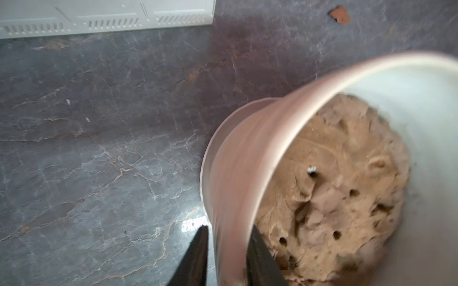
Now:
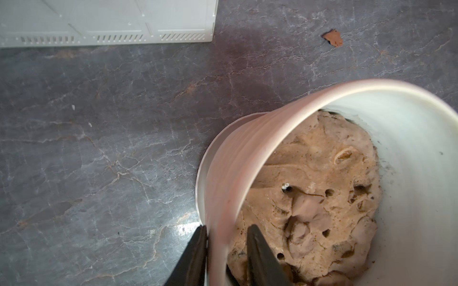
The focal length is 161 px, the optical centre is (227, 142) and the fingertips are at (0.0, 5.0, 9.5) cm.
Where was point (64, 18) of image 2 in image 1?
[50, 0]
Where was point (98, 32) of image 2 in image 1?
[89, 17]
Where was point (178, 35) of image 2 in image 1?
[176, 17]
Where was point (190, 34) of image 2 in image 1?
[189, 16]
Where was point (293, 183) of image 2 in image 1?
[321, 169]
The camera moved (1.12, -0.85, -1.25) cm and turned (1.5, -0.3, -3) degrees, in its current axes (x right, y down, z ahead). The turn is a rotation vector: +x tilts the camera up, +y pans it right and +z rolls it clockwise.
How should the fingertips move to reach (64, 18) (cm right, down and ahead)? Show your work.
Same point in image 1: (50, 0)
Lens distortion: small
Without the rotation = (50, 0) rotated by (-1.5, 0.3, 3) degrees = (63, -1)
Parallax in y = -1 - 18 = -19 px
Pixels from centre = -1 - 142 = -143 px
Depth = (focal length * move down - pixels from centre * move ahead) / parallax = (161 * (-0.85) - (-143) * (-1.25)) / (-19) = (-136.85 - 178.75) / (-19) = -315.6 / (-19) = 16.6 cm
Right of the camera: about -16.9 cm
Down from the camera: about -12.0 cm
From the fingertips = (right, down, depth) - fingertips = (-16.9, -12.0, 16.6) - (0.0, 5.0, 9.5) = (-16.9, -17.0, 7.1) cm
If I closed now, would that point be between the fingertips? no
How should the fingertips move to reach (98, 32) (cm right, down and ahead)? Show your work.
Same point in image 1: (89, 17)
Lens distortion: small
Without the rotation = (89, 17) rotated by (-1.5, 0.3, 3) degrees = (100, 17)
Parallax in y = 17 - 32 = -15 px
Pixels from centre = 17 - 142 = -125 px
Depth = (focal length * move down - pixels from centre * move ahead) / parallax = (161 * (-0.85) - (-125) * (-1.25)) / (-15) = (-136.85 - 156.25) / (-15) = -293.1 / (-15) = 19.5 cm
Right of the camera: about -15.7 cm
Down from the camera: about -12.5 cm
From the fingertips = (right, down, depth) - fingertips = (-15.7, -12.5, 19.5) - (0.0, 5.0, 9.5) = (-15.7, -17.5, 10.0) cm
If I closed now, would that point be between the fingertips? no
